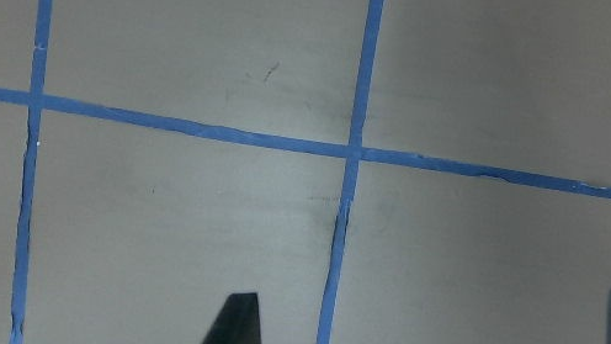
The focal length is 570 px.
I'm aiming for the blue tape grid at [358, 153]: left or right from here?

For the blue tape grid at [358, 153], it's left.

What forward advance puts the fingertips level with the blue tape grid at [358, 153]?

27.3 cm or so.

